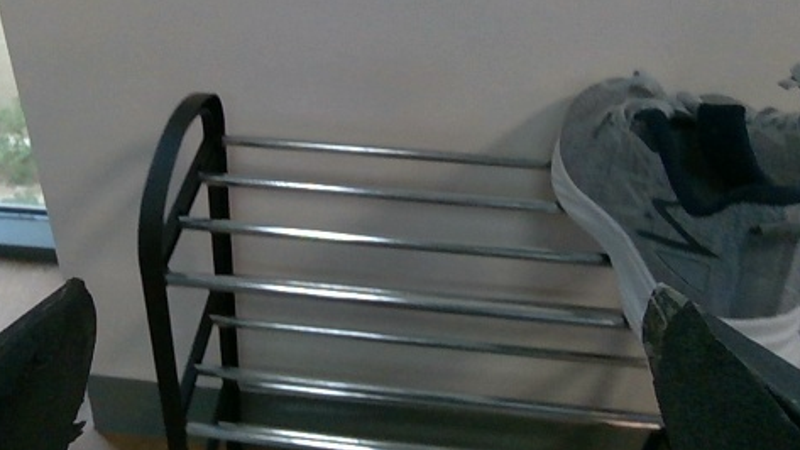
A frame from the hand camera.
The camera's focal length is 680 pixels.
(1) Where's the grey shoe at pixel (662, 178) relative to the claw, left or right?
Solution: right
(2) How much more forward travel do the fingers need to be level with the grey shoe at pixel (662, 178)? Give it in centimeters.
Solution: 24.1
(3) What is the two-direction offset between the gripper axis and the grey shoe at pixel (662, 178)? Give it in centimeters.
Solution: right by 19.2; down by 12.6
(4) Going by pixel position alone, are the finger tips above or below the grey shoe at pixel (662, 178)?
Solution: below
